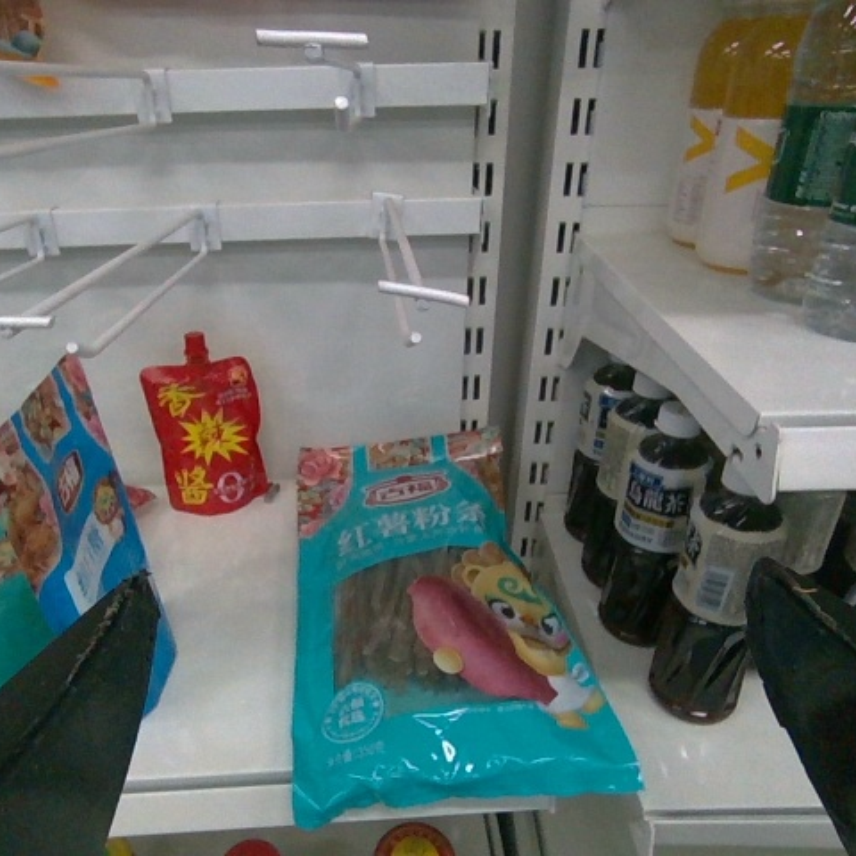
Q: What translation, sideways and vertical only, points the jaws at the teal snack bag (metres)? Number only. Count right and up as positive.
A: [0.037, -0.277]
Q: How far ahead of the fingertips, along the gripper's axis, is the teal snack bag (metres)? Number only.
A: 0.274
